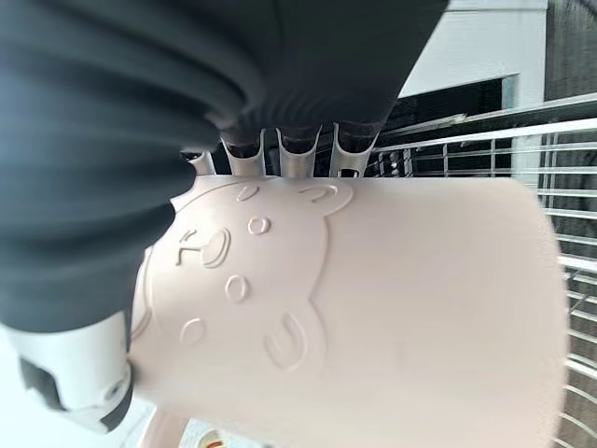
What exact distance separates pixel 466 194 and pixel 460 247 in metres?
0.017

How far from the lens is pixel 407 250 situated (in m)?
0.076

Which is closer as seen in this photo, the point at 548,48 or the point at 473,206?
the point at 473,206

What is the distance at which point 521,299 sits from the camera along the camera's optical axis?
67mm

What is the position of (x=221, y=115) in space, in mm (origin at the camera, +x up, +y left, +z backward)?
(28, 14, -66)

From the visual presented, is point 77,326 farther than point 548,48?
No

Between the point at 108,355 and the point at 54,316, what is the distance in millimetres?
19

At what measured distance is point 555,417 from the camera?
64 mm

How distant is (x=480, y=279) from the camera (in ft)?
0.229

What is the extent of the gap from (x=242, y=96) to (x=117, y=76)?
2.7cm

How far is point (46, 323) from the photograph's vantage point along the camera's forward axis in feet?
0.205

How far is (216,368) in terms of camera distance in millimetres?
81

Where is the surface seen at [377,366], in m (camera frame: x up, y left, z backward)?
(-0.029, -0.021, -0.068)

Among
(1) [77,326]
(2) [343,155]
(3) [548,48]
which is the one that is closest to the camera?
(1) [77,326]

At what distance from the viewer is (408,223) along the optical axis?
0.080m

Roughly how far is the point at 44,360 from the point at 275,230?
64 millimetres

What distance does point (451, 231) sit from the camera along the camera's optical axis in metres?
0.076

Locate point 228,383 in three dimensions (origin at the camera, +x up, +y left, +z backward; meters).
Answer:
(-0.039, 0.015, -0.080)

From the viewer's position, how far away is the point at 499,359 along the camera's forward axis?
6.5 centimetres

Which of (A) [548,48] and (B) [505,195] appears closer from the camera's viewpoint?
(B) [505,195]

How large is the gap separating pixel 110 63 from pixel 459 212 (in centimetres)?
8.3

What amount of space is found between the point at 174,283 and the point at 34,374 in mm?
37

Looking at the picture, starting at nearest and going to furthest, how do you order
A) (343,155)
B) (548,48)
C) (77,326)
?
1. (77,326)
2. (343,155)
3. (548,48)
